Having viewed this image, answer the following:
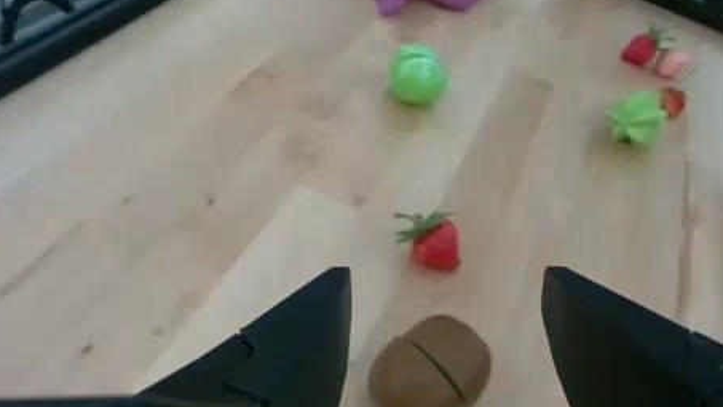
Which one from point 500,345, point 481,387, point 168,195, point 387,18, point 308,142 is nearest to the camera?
point 481,387

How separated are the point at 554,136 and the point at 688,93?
0.706ft

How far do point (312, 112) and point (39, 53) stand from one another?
198mm

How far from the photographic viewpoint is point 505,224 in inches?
14.87

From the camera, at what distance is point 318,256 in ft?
1.104

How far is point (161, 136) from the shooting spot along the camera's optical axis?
0.378 metres

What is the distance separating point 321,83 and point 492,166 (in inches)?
6.32

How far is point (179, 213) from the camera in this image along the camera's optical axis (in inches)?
13.43

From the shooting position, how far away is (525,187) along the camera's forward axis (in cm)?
40.6

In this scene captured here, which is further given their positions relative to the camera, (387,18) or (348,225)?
(387,18)

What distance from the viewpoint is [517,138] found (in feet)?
1.449

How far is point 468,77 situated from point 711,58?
1.150ft

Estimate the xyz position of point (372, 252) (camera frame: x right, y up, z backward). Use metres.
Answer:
(0.008, -0.033, -0.343)

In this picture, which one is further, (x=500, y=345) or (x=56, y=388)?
(x=500, y=345)

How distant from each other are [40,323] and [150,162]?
0.404ft

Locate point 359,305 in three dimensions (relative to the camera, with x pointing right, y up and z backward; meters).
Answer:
(0.000, -0.063, -0.318)

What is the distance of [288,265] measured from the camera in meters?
0.329

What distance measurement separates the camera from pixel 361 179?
1.257 ft

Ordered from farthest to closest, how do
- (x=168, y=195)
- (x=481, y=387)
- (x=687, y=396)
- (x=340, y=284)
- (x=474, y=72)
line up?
(x=474, y=72), (x=168, y=195), (x=481, y=387), (x=340, y=284), (x=687, y=396)

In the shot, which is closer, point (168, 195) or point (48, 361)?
point (48, 361)

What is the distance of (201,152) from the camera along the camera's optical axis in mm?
376

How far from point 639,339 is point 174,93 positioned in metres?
0.398

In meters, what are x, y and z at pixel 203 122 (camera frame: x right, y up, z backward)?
(-0.116, 0.060, -0.394)
